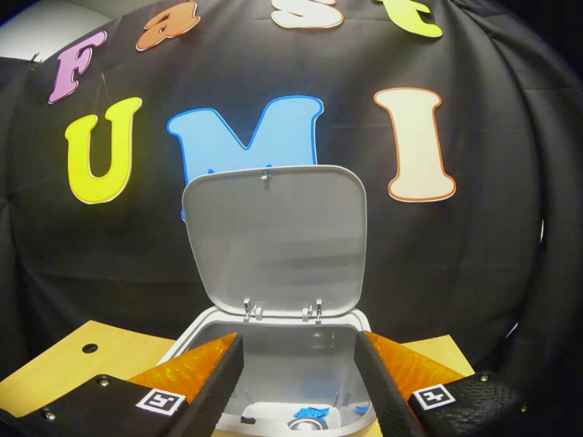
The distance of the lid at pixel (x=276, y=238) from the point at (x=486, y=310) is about 66.7 cm.
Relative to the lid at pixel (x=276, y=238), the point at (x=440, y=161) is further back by 20.3 cm.
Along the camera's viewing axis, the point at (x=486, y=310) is 49.3 cm out.
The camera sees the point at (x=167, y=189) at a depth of 50.7 cm.
